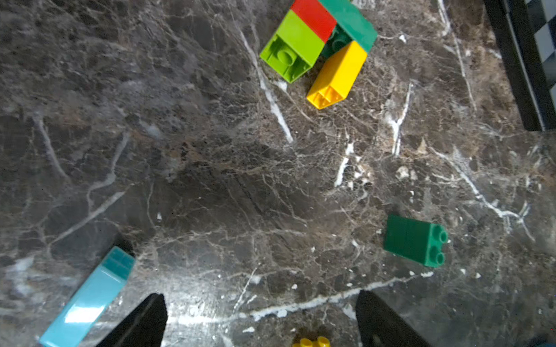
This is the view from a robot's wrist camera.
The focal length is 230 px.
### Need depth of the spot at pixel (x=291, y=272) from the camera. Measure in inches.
7.2 in

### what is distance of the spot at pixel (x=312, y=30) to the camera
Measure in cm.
15.3 cm

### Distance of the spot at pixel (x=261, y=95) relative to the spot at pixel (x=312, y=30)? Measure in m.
0.052 m

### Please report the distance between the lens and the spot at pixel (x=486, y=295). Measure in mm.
291 mm

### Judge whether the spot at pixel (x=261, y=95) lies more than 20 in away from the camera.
no

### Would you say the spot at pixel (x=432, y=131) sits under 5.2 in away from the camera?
no

